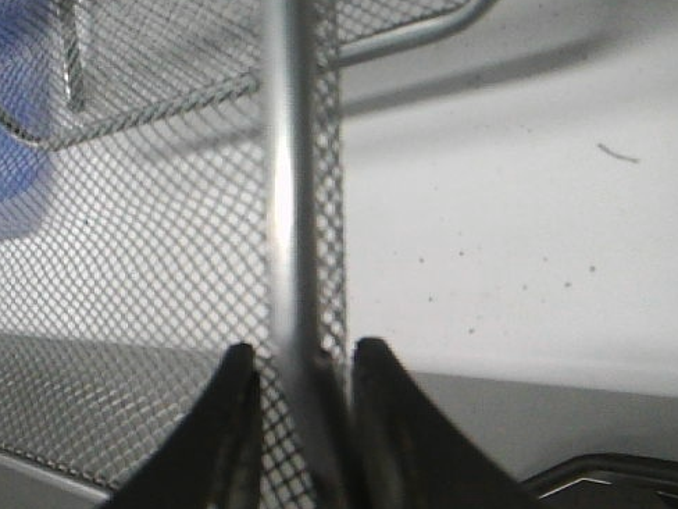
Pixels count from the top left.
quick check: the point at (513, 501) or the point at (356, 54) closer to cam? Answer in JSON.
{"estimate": "point at (513, 501)"}

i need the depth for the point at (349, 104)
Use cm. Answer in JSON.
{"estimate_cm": 23.1}

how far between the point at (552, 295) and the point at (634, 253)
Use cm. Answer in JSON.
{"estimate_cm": 2.3}

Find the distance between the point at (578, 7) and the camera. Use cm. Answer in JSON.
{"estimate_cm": 18.2}

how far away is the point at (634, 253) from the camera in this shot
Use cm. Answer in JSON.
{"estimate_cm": 17.5}

